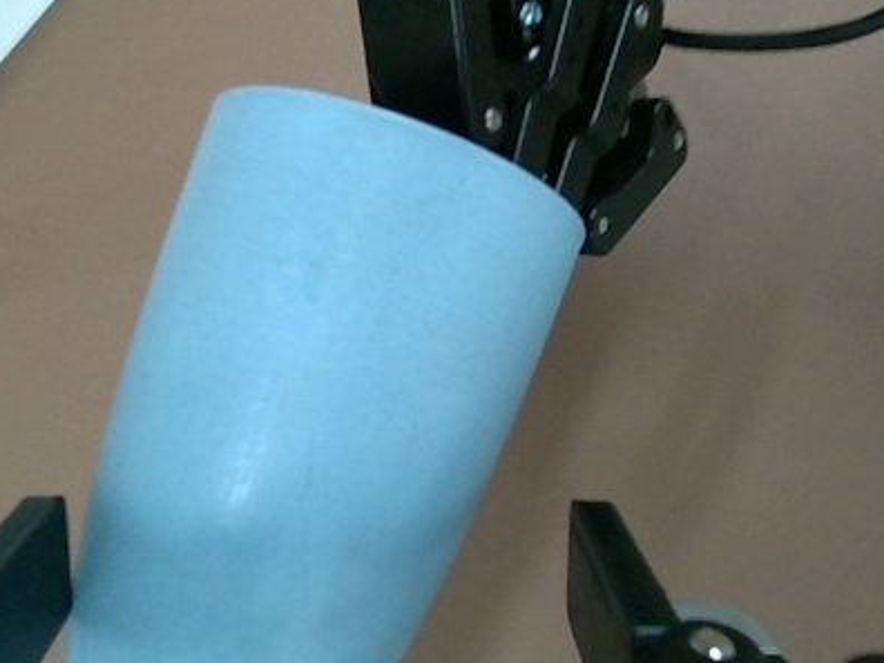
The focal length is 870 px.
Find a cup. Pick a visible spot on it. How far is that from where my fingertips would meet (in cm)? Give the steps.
Where the fingertips would meet: pixel (318, 553), depth: about 16.4 cm
Cup: pixel (324, 418), depth: about 13.8 cm
Forward = object depth - fingertip depth = 13.8 - 16.4 = -2.6 cm
Right of the fingertips: about 0.3 cm
Down from the fingertips: about -3.2 cm
Total distance = sqrt(forward^2 + right^2 + down^2) = sqrt((-2.6)^2 + 0.3^2 + (-3.2)^2) = 4.1 cm
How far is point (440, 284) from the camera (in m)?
0.141
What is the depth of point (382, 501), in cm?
14.1
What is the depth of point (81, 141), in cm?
58.7
